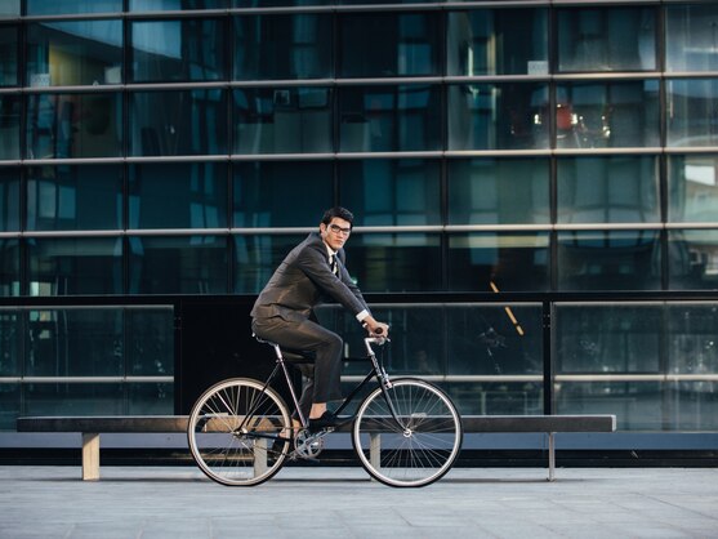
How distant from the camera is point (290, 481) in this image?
1241 centimetres

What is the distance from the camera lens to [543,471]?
13958 mm

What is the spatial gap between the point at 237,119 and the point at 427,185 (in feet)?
7.02

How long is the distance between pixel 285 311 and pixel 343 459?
348cm

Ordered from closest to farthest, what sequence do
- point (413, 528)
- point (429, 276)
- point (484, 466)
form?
point (413, 528)
point (484, 466)
point (429, 276)

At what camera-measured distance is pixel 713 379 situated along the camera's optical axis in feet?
54.5

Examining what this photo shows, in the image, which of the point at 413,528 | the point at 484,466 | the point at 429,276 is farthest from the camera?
the point at 429,276

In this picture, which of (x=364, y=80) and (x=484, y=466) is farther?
(x=364, y=80)

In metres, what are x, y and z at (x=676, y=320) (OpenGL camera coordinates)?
(3.22, -0.52, -16.43)

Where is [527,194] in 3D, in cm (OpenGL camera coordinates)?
(176, 79, -1687)

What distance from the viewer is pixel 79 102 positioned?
17.5 meters

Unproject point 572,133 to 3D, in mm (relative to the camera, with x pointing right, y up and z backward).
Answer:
(2226, 1414, -16839)

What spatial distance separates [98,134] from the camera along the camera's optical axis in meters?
17.4

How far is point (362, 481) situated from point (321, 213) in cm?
531

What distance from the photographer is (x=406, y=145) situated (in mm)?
16983

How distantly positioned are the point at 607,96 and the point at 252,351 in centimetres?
459

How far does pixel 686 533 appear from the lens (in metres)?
8.47

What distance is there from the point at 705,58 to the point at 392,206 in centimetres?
358

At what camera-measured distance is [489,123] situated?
16919 millimetres

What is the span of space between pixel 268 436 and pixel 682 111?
23.9ft

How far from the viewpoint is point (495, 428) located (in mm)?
12178

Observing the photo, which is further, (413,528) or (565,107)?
(565,107)
